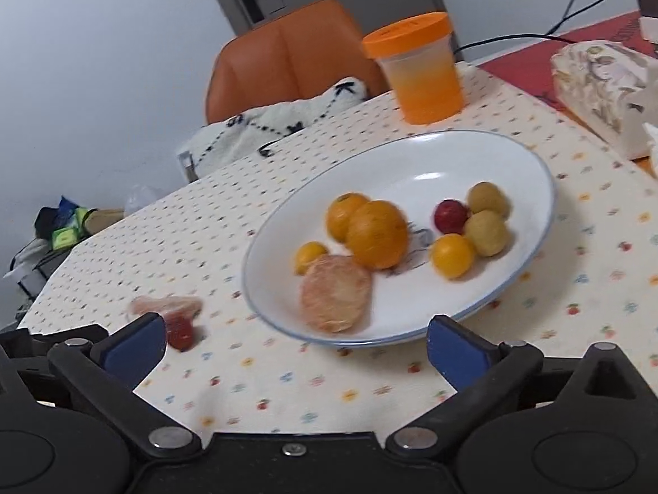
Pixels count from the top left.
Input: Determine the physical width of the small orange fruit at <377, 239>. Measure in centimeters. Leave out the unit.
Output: 3.9
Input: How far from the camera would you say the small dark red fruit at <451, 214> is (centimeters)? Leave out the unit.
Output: 25.1
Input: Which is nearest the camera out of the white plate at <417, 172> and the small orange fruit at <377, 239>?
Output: small orange fruit
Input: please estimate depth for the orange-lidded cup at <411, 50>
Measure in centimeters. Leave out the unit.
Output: 39.1
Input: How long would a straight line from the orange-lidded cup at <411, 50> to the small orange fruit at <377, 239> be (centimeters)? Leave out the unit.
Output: 24.3
